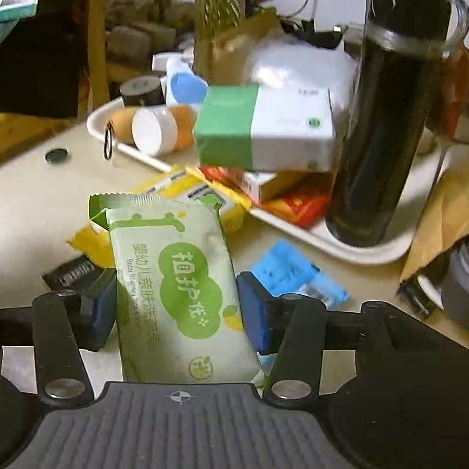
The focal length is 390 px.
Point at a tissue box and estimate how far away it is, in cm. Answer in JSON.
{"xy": [252, 127], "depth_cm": 34.9}
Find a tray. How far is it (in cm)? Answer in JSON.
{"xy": [395, 246], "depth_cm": 31.7}
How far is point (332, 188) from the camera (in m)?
0.353
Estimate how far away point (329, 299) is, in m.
0.285
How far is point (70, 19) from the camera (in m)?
0.742
